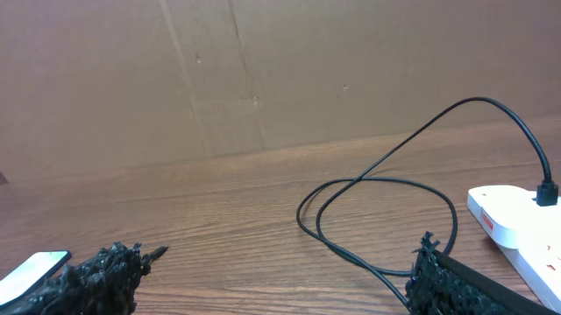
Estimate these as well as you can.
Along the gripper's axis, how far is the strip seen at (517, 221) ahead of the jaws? ~139 mm
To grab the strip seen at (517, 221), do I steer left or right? right
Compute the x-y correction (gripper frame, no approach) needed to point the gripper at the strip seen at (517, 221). right 218 mm, then down 90 mm
